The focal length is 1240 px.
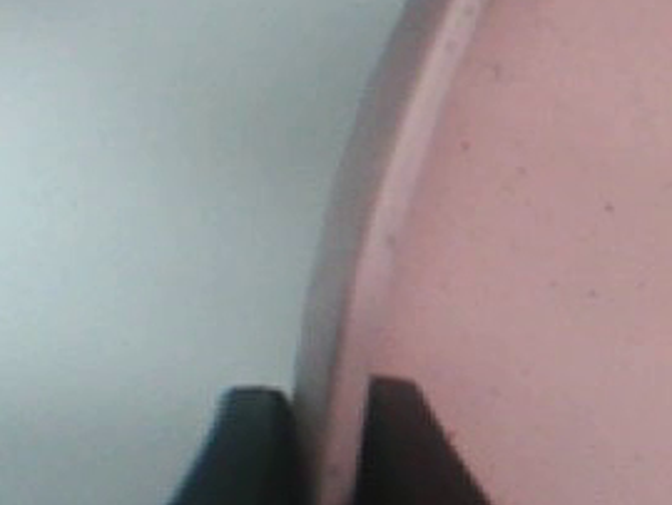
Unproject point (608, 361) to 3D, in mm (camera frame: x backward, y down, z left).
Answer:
(-136, 12, -29)

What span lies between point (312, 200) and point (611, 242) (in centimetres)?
15.1

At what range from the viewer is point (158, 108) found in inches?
10.33

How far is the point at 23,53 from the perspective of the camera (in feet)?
0.811

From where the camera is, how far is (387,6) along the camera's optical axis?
0.284 meters

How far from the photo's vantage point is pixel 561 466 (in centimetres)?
13.3

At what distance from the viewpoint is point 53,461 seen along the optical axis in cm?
26.2

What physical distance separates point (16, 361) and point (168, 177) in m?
0.049

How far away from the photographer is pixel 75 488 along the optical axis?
0.266m

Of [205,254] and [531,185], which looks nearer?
[531,185]

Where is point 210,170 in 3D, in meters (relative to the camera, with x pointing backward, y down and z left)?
(-0.270, -0.018, 0.027)

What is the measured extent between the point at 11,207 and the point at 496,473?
150 mm

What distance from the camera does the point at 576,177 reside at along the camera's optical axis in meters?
0.133

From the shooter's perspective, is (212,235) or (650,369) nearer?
(650,369)

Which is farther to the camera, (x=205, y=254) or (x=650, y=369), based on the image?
(x=205, y=254)

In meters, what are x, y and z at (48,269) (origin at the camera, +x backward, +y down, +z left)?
(-0.256, 0.003, 0.059)

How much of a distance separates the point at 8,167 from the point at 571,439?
151 mm

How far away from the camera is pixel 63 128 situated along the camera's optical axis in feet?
0.832

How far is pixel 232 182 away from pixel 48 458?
70mm

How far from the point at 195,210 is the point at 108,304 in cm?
2.7

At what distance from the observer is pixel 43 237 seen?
0.255m
